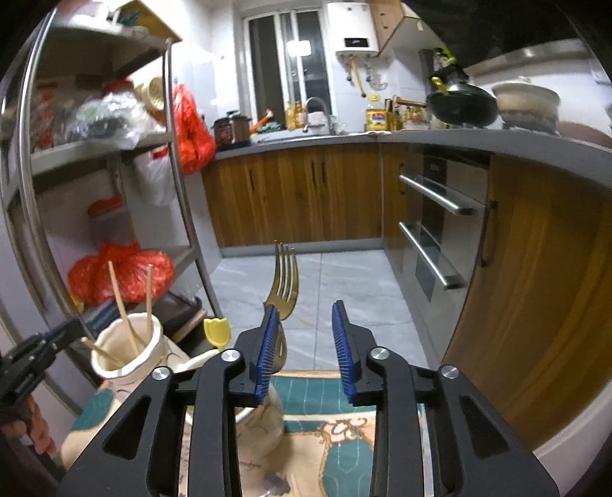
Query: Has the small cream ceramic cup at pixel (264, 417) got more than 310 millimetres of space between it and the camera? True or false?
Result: False.
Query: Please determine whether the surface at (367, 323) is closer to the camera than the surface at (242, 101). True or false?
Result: True.
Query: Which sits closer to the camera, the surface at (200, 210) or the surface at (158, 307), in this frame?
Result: That's the surface at (158, 307).
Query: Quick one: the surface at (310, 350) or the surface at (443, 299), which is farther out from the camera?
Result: The surface at (310, 350) is further.
